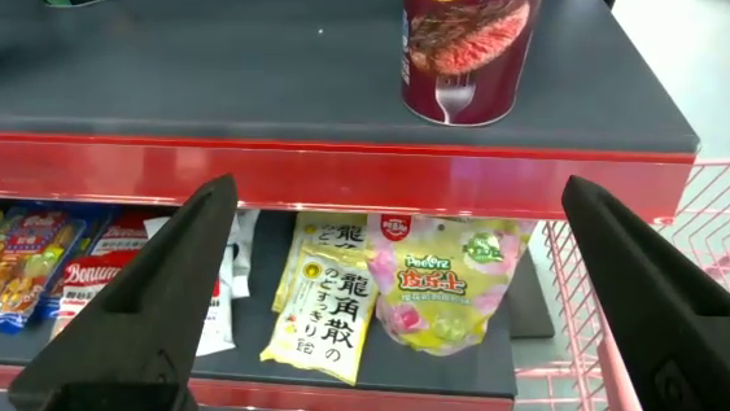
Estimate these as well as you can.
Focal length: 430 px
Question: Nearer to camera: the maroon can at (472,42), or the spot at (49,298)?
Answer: The maroon can at (472,42) is nearer the lens.

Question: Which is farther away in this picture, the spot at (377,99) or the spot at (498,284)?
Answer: My answer is the spot at (498,284).

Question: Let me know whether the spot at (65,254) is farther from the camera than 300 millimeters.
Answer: Yes

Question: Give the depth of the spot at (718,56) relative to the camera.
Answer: The spot at (718,56) sits about 2070 millimeters away.

